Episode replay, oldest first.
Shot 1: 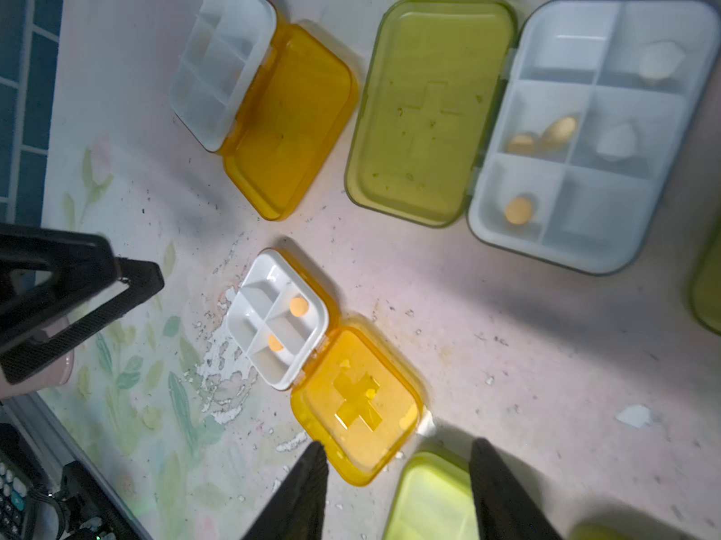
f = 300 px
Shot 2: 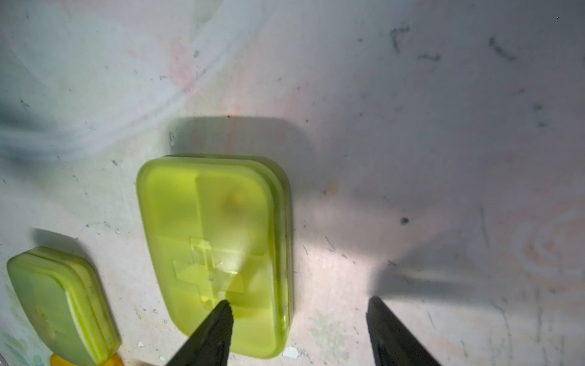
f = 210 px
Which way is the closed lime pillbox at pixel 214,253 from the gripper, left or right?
left
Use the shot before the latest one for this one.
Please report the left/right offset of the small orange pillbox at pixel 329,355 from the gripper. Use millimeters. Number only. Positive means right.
-38
